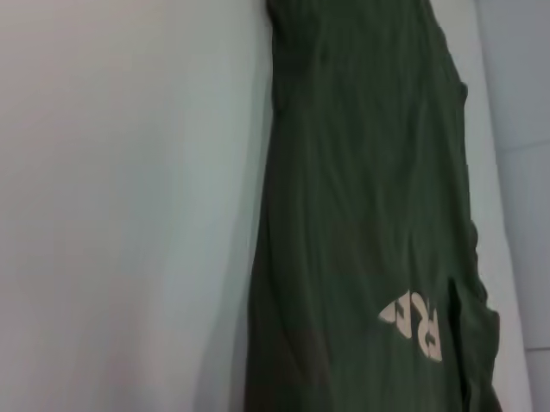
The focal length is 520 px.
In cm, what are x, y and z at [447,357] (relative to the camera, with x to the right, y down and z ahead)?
(15.1, 13.3, 46.5)

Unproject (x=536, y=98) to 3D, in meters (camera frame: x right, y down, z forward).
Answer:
(0.514, -0.212, 1.053)

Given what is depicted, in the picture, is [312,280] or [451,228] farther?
[451,228]

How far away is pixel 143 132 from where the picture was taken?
7.83 inches

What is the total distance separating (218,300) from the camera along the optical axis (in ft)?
0.715

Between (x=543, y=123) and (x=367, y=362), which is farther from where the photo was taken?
(x=543, y=123)

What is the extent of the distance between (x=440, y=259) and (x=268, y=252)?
307 mm

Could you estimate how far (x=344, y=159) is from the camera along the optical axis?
1.165 feet

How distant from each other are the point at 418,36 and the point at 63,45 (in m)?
0.524

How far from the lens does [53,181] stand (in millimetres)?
161

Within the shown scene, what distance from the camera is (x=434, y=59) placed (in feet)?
2.171

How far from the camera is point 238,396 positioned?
219mm

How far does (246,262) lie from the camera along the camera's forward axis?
241 mm

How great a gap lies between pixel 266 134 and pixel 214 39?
0.055m

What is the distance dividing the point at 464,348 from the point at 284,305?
0.311 metres

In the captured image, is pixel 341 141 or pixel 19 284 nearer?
pixel 19 284

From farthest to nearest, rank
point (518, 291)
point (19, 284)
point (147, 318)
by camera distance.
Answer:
point (518, 291)
point (147, 318)
point (19, 284)

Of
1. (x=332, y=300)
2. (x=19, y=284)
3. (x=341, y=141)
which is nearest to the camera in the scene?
(x=19, y=284)

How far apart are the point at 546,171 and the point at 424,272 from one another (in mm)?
666

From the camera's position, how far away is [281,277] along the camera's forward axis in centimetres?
24.2

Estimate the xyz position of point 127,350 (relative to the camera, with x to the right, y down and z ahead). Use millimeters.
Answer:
(-48, 48, 173)

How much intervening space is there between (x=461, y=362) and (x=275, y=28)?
0.341 metres

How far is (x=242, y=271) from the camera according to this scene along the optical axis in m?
0.237
